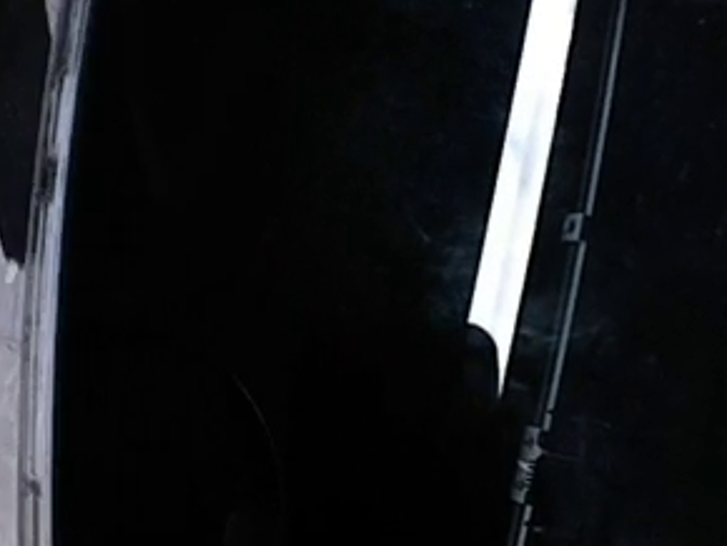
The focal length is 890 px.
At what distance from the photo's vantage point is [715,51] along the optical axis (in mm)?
77

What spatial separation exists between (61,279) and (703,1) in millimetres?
65

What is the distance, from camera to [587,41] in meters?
0.078

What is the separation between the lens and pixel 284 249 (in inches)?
2.99

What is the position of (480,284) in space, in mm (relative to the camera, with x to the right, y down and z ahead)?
(10, 1, 74)

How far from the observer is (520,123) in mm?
77

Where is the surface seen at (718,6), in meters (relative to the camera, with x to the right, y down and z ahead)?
(0.034, -0.026, 0.078)

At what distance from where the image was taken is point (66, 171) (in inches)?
3.05

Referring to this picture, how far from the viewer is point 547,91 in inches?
3.05

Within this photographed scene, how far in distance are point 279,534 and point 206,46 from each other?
4.4cm

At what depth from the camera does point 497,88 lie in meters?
0.078

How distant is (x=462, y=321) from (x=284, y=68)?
0.092 ft

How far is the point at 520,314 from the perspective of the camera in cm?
7.4

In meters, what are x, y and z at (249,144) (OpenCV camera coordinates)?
(-0.010, -0.011, 0.078)

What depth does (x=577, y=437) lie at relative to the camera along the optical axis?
0.234 feet

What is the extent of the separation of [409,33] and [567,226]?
0.023m
